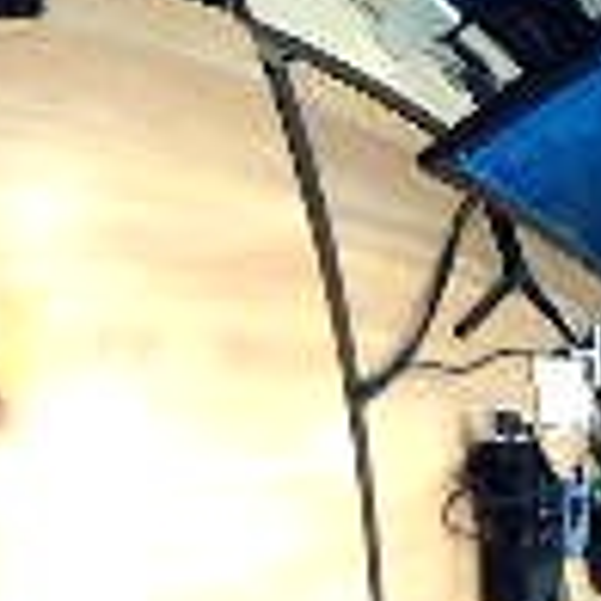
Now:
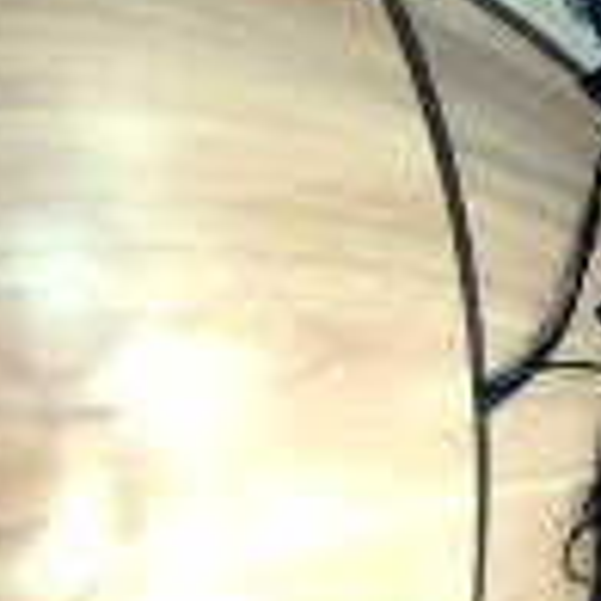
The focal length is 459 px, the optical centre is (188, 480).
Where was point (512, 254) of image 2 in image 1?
[375, 291]
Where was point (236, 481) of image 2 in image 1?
[185, 434]
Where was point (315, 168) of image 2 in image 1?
[226, 236]
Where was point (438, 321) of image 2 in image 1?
[312, 334]
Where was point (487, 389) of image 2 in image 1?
[359, 388]
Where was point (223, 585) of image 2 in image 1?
[181, 503]
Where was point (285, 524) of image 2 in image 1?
[218, 463]
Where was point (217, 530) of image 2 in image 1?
[175, 465]
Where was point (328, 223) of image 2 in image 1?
[235, 272]
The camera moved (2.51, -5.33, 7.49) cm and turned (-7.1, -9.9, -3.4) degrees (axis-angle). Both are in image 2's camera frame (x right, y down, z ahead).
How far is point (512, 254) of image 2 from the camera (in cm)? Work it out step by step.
Same point in image 1: (375, 291)
Lens distortion: too large to triangulate
Depth by eye ≈ 25.4 cm
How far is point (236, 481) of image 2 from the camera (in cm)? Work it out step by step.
Same point in image 1: (185, 434)
Lens distortion: small
Without the rotation = (185, 434) rotated by (7.1, 9.9, 3.4) degrees = (270, 377)
Parallax in y = 377 − 481 = -104 px
Pixels from centre = 377 − 480 = -103 px
Depth = (focal length × move down − pixels from centre × move ahead) / parallax = (459 × (-5.33) − (-103) × 7.49) / (-104) = (-2446.47 − (-771.47)) / (-104) = -1675 / (-104) = 16.1 cm
